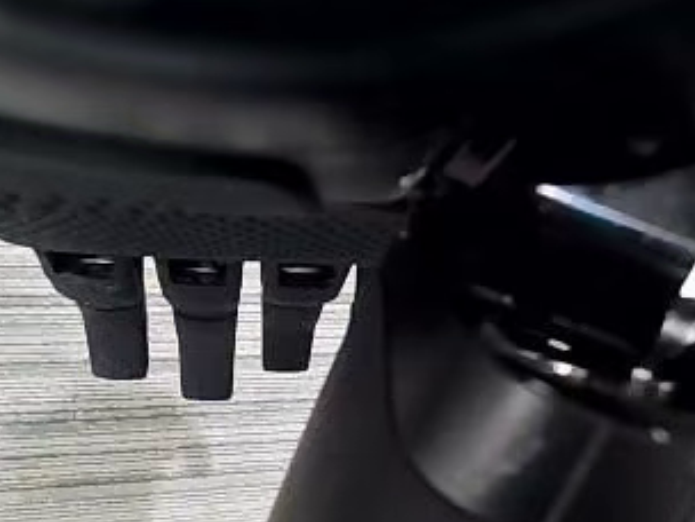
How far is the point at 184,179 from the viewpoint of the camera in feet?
0.220

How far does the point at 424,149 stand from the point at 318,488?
0.038 meters

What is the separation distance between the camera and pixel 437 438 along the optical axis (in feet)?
0.212

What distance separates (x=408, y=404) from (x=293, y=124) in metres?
0.028

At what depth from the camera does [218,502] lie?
1.801 feet

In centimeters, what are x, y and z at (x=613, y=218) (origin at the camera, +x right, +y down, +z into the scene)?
(2.5, -0.4, 7.0)

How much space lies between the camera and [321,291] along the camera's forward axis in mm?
131

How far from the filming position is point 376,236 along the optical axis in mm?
82

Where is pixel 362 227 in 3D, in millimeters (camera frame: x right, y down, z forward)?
(1, -3, 78)

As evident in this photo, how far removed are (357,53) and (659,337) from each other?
0.042m

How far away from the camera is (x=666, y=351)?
0.237 ft

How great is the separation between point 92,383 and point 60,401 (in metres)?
0.029

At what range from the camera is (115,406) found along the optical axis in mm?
539

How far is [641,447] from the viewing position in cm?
6.2

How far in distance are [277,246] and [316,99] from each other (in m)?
0.031

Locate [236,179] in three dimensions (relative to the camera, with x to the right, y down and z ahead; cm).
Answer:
(-1.0, -0.7, 6.6)

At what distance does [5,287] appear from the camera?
540 millimetres

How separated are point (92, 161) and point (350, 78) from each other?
0.081ft
